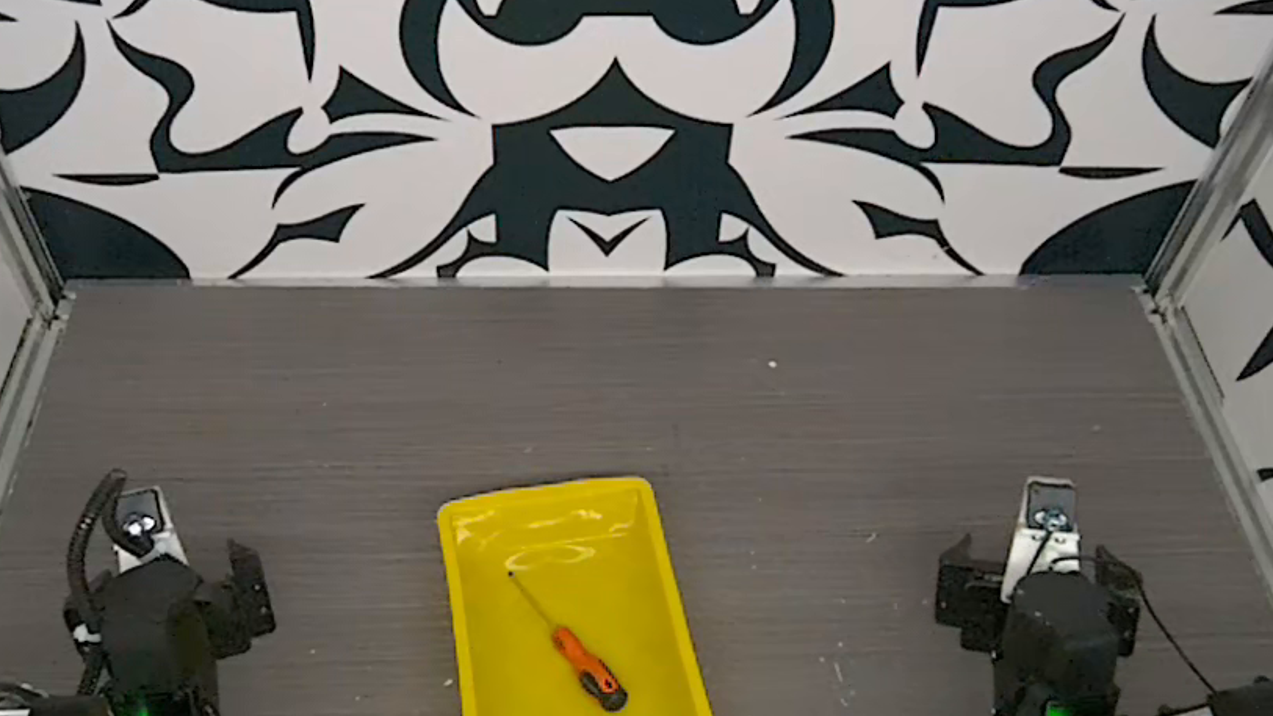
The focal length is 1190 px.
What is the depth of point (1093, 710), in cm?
74.7
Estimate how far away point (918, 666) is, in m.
0.947
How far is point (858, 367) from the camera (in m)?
1.196
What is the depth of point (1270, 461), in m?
1.117
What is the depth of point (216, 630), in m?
0.874
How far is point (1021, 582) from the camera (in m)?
0.761
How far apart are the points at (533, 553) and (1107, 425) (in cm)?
56.8
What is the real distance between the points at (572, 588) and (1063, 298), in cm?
63.3
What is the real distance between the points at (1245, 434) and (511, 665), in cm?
76.6
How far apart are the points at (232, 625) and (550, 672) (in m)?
0.254
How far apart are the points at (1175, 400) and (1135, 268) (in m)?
0.190
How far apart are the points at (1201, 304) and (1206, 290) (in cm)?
2.3
